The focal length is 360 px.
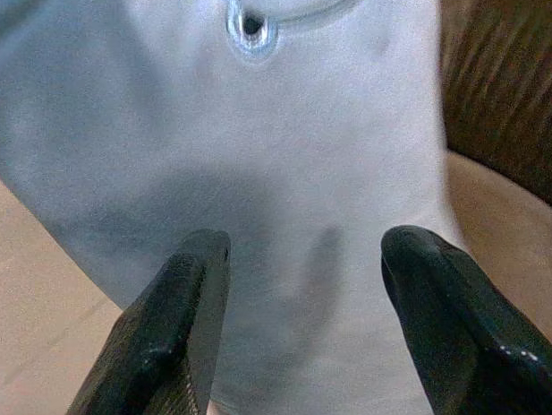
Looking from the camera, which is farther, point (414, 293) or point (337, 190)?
point (337, 190)

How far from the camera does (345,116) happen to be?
13.7cm

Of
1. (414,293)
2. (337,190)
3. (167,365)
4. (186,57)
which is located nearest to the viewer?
(167,365)

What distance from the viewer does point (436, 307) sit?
75 mm

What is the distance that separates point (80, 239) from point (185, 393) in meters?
0.098

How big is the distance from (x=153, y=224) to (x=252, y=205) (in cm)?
3.9

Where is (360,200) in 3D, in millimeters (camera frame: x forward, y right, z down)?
(153, 36, -3)

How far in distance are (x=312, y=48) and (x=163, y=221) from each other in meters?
0.083

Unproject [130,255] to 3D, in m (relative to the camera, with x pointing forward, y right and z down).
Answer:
(0.145, -0.059, 0.020)

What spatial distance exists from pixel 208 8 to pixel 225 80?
22mm

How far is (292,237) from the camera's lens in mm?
152

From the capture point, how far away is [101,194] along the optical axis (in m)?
0.131

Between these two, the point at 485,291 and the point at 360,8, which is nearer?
the point at 485,291

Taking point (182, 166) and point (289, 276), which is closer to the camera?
point (182, 166)

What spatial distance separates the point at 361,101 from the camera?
136mm

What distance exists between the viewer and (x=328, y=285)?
0.163m

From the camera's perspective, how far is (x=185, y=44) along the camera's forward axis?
11.7 cm

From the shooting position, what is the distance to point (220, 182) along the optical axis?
134 mm

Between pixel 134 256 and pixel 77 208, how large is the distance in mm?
29

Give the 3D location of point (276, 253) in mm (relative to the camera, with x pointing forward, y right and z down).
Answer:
(155, 0, 20)

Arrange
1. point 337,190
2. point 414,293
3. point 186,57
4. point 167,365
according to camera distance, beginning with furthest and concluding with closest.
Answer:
1. point 337,190
2. point 186,57
3. point 414,293
4. point 167,365

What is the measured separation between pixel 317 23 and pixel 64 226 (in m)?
0.117

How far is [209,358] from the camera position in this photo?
7.6 centimetres
